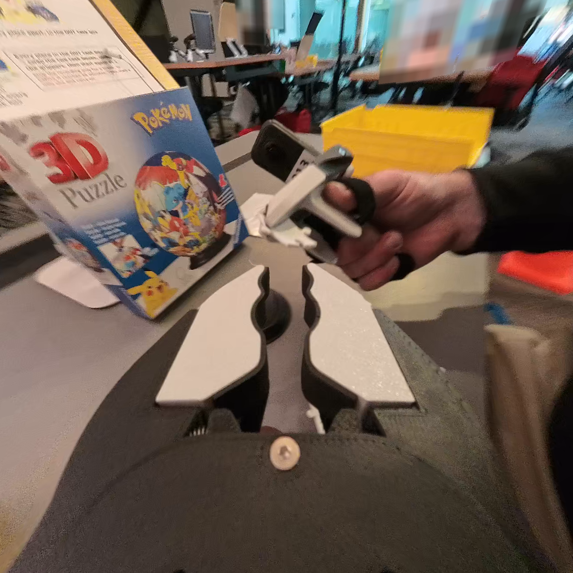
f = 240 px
Of the black round ball stand at [274, 313] and the yellow bin at [403, 136], the one farther from the camera is the yellow bin.
The distance between the camera and the grey table at [62, 341] comes out to 26.9 centimetres.
In terms of distance to the camera, between the puzzle box at [124, 201] and point [226, 444] the larger belongs to the puzzle box at [124, 201].
The range from the camera to point [372, 358] is 7.4 centimetres.
From the camera's viewpoint, the closer of point [547, 32] and point [404, 211] is point [404, 211].
The photo places point [325, 373] at a depth of 6.9 centimetres.
Point [112, 202] has a depth from the camera of 22.7 centimetres.
In this image, the depth of point [542, 44] is roughly 255.4 centimetres.
